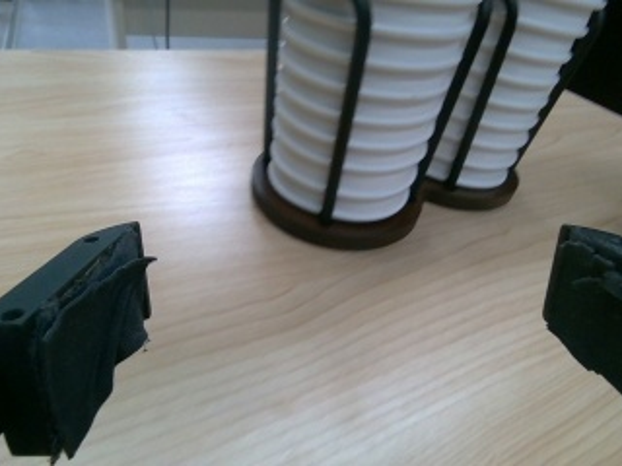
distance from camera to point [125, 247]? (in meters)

The depth of point [125, 247] is 0.085 meters.

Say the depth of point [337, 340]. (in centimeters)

Along the camera's viewing axis, point [337, 340] is 18.6 centimeters out.

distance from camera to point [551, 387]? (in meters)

Point [551, 387] sits 0.185 meters from the camera.

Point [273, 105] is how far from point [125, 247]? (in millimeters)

The direct distance between point [125, 247] and point [273, 105] works out to 171 millimeters.

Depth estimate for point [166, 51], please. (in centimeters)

From the lens, point [166, 51] is about 42.3 centimeters away.

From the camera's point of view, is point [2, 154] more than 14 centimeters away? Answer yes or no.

Yes.

